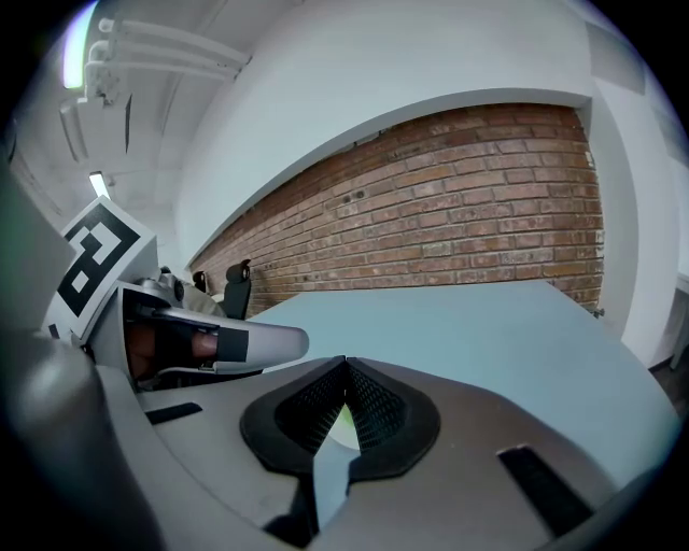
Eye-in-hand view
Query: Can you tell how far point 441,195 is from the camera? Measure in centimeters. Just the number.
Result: 50.6
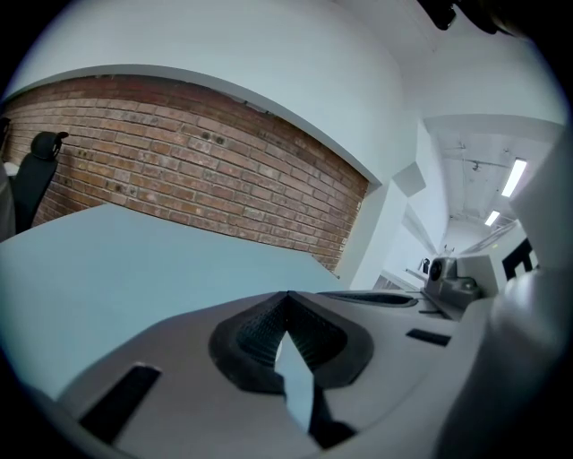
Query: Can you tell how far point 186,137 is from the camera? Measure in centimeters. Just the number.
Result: 45.8
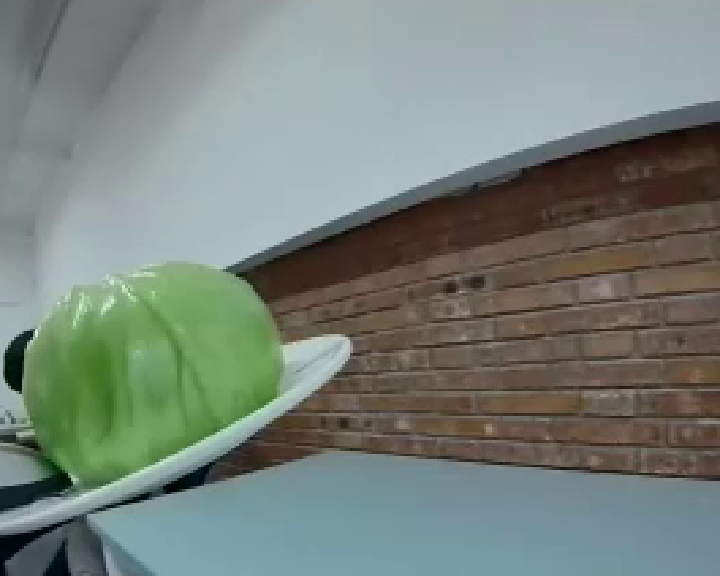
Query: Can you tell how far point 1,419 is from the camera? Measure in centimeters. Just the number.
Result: 275.4
